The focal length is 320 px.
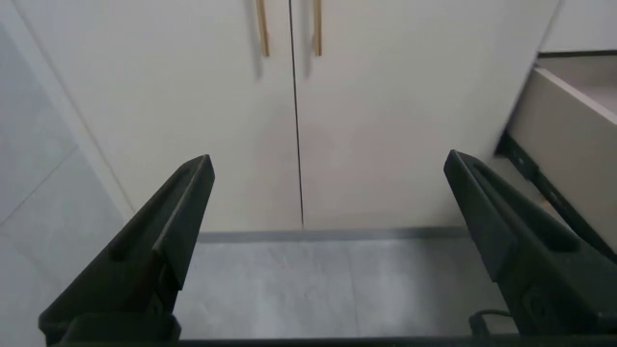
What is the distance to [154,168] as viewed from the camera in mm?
644

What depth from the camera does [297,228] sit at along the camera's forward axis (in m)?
0.785

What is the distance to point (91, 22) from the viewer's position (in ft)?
1.500

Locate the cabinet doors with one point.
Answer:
(284, 30)

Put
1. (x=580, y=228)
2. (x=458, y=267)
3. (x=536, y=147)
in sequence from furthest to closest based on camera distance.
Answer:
1. (x=458, y=267)
2. (x=536, y=147)
3. (x=580, y=228)

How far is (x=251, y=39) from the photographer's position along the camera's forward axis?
1.566 feet

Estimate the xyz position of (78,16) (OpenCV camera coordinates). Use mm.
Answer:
(-335, -240, 452)

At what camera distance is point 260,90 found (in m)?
0.535

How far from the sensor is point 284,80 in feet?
1.717

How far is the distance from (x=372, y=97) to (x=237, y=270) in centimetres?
57.0

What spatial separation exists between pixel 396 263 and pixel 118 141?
71.6 centimetres

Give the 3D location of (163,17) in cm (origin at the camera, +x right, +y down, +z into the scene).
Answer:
(-21.0, -23.8, 45.4)

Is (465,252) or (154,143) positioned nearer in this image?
(154,143)

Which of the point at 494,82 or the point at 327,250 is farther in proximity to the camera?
the point at 327,250

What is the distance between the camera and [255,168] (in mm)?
652

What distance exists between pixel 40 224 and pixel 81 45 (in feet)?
0.988

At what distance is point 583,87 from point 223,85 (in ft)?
2.075

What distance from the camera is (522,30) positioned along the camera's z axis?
0.472m
